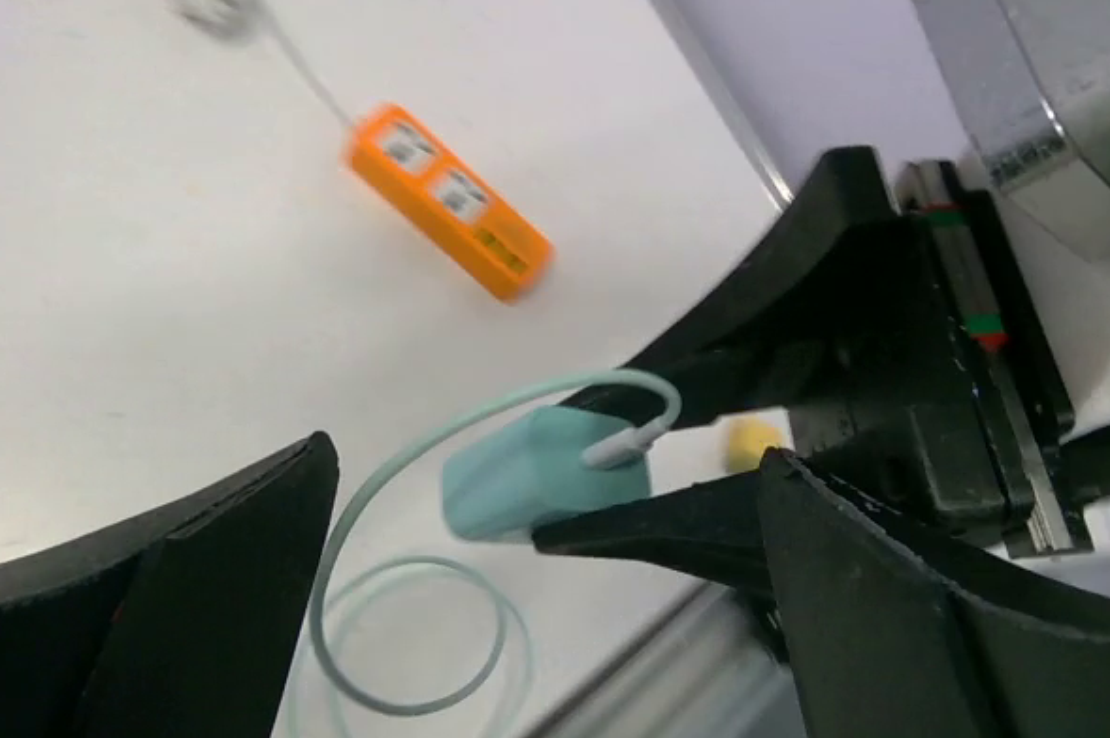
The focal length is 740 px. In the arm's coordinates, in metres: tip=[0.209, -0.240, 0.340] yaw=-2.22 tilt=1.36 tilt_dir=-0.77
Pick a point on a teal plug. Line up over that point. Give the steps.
Teal plug: at (522, 479)
Where the gripper would land: (278, 619)
Error right in the picture ≈ 0.013 m
Error up in the picture ≈ 0.008 m
Picture right, in the arm's axes = (cos(yaw), sin(yaw)) = (cos(-2.22), sin(-2.22)) = (-0.605, -0.797)
Picture up, in the arm's axes = (-sin(yaw), cos(yaw)) = (0.797, -0.605)
Move = error right · picture right + error up · picture up = 0.013 · (-0.605, -0.797) + 0.008 · (0.797, -0.605) = (-0.001, -0.015) m
Target = tip + move = (0.209, -0.240) + (-0.001, -0.015) = (0.208, -0.255) m
Distance to move = √((-0.001)² + (-0.015)²) = 0.015 m
Lined up before the move (within 0.02 m)? 0.015 < 0.02, so yes
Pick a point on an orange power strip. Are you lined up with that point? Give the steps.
Orange power strip: at (396, 155)
Where the gripper would land: (278, 619)
Error right in the picture ≈ 0.016 m
Error up in the picture ≈ 0.306 m
Picture right, in the arm's axes = (cos(yaw), sin(yaw)) = (cos(-2.22), sin(-2.22)) = (-0.605, -0.797)
Picture up, in the arm's axes = (-sin(yaw), cos(yaw)) = (0.797, -0.605)
Move = error right · picture right + error up · picture up = 0.016 · (-0.605, -0.797) + 0.306 · (0.797, -0.605) = (0.234, -0.198) m
Target = tip + move = (0.209, -0.240) + (0.234, -0.198) = (0.443, -0.438) m
Distance to move = √(0.234² + (-0.198)²) = 0.307 m
Lined up (within 0.02 m)? 0.307 ≥ 0.02, so no
